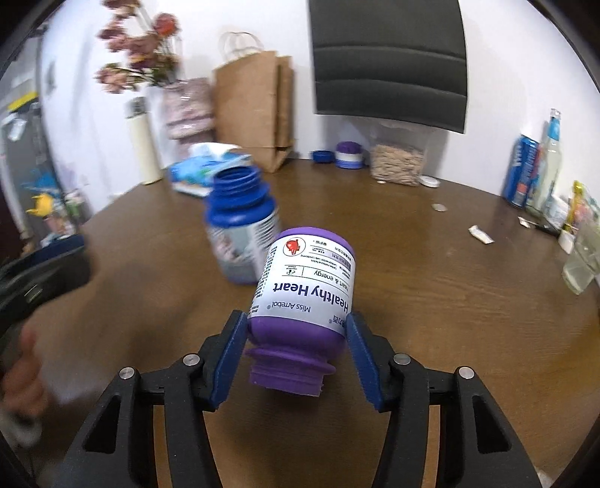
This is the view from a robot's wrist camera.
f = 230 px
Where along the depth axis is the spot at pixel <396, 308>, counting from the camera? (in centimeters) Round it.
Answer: 18
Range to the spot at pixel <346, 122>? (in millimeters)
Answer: 427
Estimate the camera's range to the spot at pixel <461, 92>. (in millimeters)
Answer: 200
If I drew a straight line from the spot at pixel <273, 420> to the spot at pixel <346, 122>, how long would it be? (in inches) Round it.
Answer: 20
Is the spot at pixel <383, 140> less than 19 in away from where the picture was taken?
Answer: Yes.
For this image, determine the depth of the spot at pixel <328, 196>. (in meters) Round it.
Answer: 0.34
